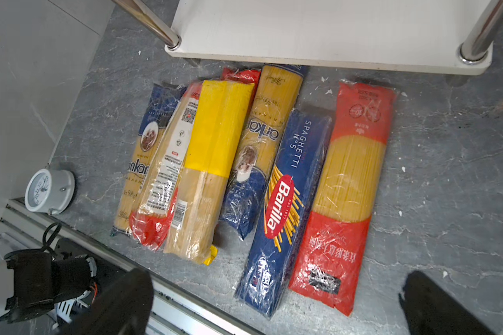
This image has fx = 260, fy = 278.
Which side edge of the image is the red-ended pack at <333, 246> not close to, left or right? left
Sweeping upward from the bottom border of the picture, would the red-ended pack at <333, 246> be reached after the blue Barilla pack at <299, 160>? no
